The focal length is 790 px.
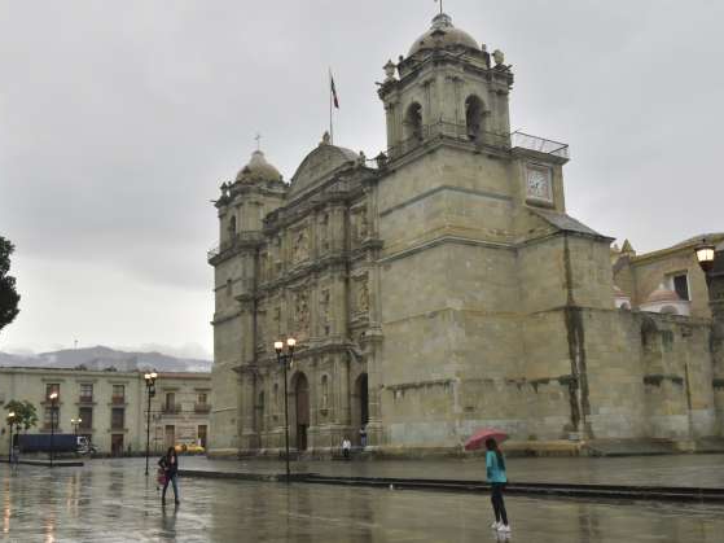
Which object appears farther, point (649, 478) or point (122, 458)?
point (122, 458)

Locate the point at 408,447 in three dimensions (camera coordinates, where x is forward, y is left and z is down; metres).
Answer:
(33.41, -1.96, 7.42)

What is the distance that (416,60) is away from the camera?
121ft

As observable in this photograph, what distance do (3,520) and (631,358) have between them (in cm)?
2635

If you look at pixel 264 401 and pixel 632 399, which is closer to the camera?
pixel 632 399

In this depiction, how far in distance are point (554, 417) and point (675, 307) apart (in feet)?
58.3

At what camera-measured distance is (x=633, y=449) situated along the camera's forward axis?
32.1 meters

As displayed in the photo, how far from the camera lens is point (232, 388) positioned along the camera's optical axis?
4958cm

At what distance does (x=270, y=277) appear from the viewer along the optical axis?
154 feet

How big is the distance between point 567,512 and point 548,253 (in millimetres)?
21010

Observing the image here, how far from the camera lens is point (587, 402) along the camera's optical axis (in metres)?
31.8

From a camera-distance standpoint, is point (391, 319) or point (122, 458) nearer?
point (391, 319)

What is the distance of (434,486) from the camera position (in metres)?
20.0

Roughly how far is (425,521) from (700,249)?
7.17m

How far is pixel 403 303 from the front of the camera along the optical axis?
116ft

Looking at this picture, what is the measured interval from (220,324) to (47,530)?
1582 inches

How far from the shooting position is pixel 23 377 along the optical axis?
228 ft

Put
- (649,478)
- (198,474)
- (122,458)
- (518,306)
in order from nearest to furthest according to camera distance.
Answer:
(649,478)
(198,474)
(518,306)
(122,458)

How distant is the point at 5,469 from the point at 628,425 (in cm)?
3039

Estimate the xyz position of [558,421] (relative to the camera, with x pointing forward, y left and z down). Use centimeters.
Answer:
(3235, -795, 607)

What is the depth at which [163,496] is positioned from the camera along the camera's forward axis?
17007 millimetres

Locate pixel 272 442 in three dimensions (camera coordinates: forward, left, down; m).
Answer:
(43.85, 4.98, 9.52)

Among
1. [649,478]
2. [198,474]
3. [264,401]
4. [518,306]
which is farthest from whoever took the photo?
[264,401]
